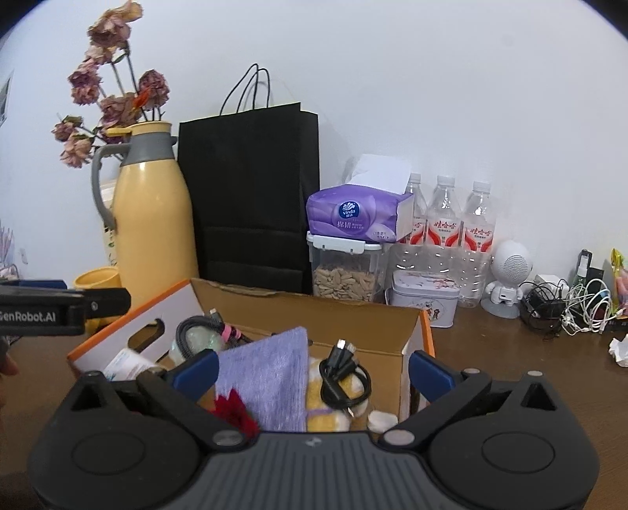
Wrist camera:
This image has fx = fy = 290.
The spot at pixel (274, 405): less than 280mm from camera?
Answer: yes
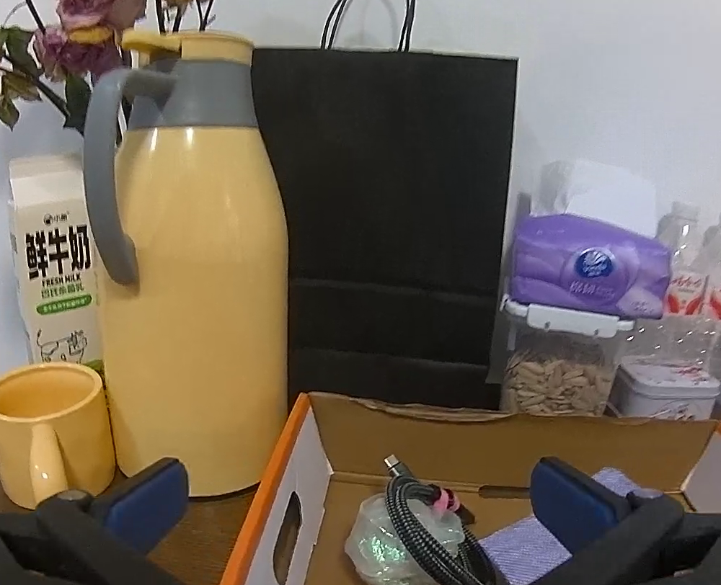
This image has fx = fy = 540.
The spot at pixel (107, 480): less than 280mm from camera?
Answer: no
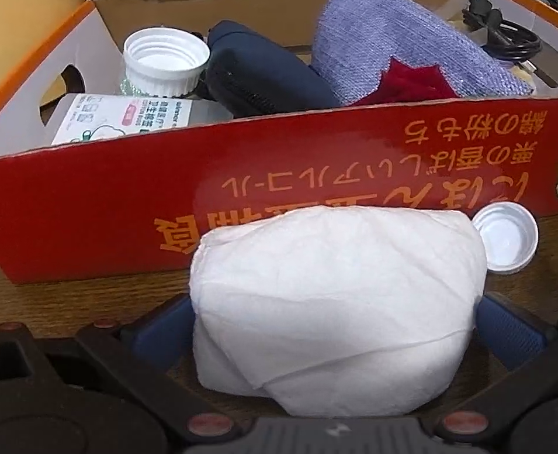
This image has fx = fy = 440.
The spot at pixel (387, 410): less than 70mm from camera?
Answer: no
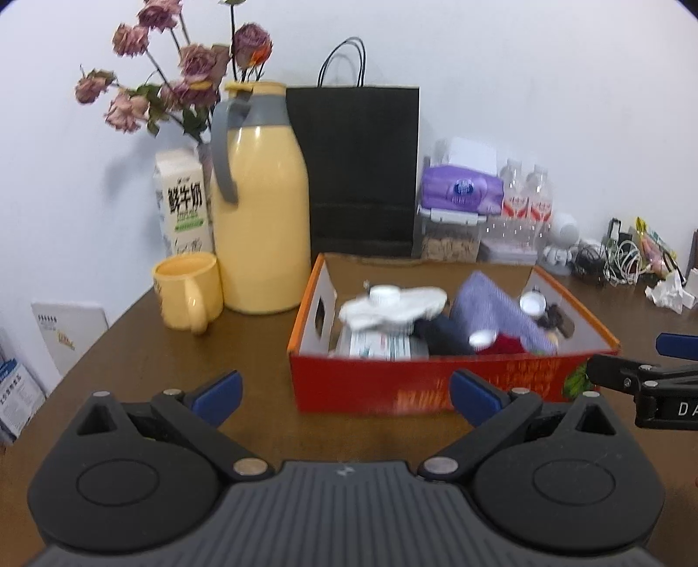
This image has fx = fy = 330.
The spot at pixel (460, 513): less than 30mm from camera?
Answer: no
